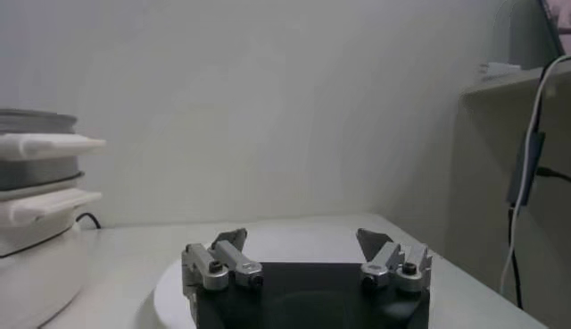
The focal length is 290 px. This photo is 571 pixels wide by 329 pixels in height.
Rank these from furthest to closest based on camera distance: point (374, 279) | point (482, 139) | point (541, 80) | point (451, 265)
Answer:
point (482, 139)
point (541, 80)
point (451, 265)
point (374, 279)

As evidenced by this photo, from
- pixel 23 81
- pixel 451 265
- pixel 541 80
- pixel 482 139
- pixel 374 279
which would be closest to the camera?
pixel 374 279

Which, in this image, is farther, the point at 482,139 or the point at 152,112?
the point at 482,139

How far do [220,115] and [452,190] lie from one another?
60.4 centimetres

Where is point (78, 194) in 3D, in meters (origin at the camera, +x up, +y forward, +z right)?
(-0.031, 0.314, -0.227)

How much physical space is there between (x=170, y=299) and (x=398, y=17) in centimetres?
71.5

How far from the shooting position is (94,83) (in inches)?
24.00

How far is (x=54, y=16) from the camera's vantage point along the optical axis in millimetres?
586

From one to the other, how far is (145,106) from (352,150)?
47.4cm

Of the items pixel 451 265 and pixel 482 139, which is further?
pixel 482 139

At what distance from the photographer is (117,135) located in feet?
2.054

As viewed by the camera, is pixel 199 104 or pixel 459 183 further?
pixel 459 183

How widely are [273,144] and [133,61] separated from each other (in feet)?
1.129

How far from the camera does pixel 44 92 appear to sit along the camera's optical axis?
0.604 metres

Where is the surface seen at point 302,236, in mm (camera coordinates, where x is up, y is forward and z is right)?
(-131, 545, 26)

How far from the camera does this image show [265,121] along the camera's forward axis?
661 mm

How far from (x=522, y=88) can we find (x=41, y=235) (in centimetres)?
83.6

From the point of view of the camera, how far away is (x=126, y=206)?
2.113 ft

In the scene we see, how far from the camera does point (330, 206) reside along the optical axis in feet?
2.310

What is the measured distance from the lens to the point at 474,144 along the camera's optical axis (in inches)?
28.99

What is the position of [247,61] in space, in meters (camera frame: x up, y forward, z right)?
(0.229, 0.640, -0.090)

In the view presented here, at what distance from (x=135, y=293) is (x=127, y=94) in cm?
43.0

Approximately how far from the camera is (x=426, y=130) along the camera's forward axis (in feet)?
2.345
